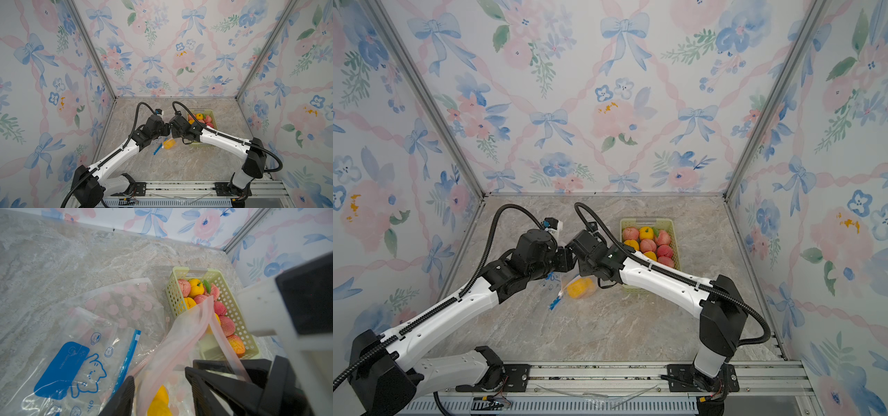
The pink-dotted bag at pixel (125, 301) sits twenty-seven centimetres from the gripper's fingertips.
